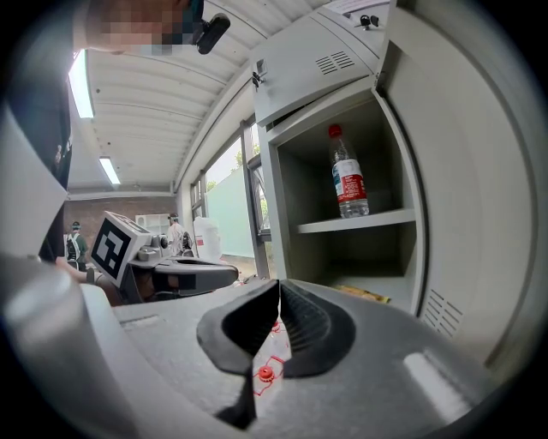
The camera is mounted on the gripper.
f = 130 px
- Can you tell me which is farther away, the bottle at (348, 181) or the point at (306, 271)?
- the point at (306, 271)
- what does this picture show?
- a wide-angle view from a gripper facing an open grey metal locker with a plastic bottle on its shelf.
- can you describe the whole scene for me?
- a gripper with dark fingers is in front of an open grey metal cabinet, where a clear bottle with a red cap and a red label stands on a shelf. to the left there's a person leaning in close and another device with a black-and-white square marker on it. behind that is a room with ceiling lights, windows and a few people in the background.
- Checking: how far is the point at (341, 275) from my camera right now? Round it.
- approximately 42 centimetres
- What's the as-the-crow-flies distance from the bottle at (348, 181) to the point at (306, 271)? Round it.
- approximately 27 centimetres
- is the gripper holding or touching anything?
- something white and red between its fingers
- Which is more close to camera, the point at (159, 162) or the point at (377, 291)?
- the point at (377, 291)
